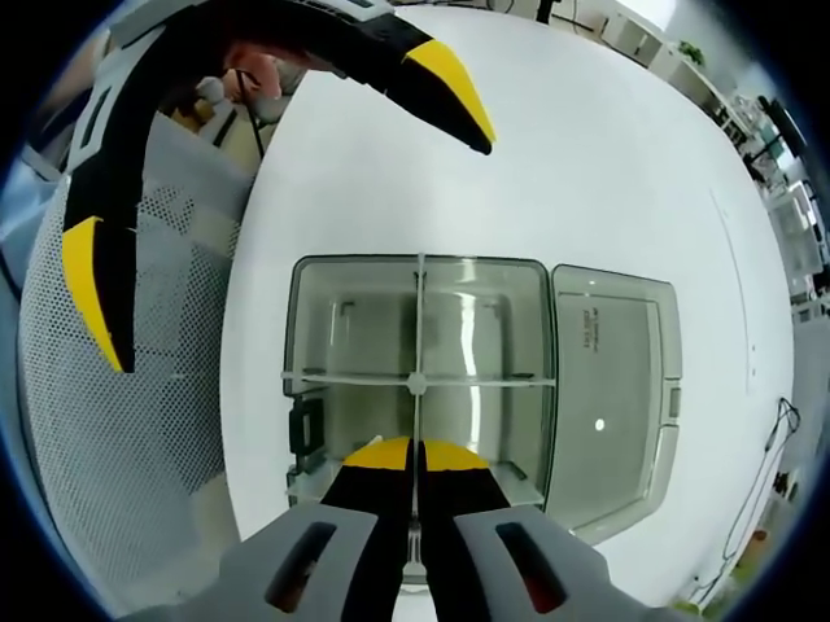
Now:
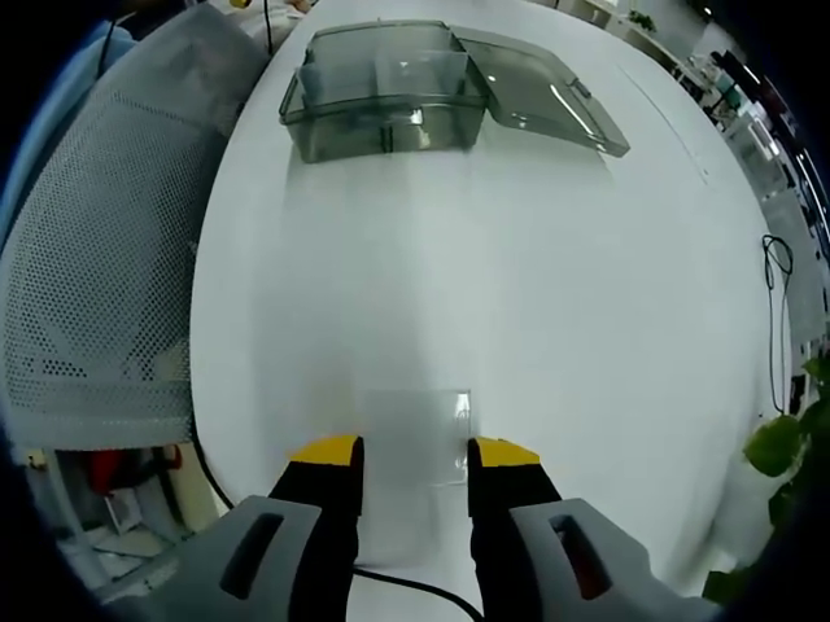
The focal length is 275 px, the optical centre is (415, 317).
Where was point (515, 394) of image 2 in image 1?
out of view
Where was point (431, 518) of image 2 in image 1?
out of view
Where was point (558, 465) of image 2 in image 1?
out of view
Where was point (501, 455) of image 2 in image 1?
on the gripper
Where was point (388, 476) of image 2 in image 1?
out of view
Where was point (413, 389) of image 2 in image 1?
out of view
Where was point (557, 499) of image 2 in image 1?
on the gripper
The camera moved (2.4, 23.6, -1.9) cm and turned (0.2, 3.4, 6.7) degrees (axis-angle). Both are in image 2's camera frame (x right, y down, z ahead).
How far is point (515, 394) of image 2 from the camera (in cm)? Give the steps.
In image 1: out of view, so can't triangulate
Depth ≈ 12.6 cm
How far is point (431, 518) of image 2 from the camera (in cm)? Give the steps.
In image 1: out of view, so can't triangulate
Depth ≈ 11.3 cm
